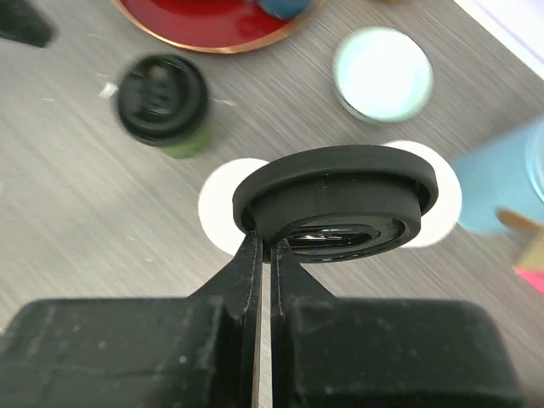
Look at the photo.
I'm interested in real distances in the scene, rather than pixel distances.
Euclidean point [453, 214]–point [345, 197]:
210 millimeters
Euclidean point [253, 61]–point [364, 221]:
365 millimeters
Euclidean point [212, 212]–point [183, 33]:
274 millimeters
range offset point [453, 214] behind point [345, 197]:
166 millimeters
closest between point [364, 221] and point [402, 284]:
point [364, 221]
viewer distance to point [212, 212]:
290 millimeters
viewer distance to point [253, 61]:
430 millimeters
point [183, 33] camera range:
428 millimeters
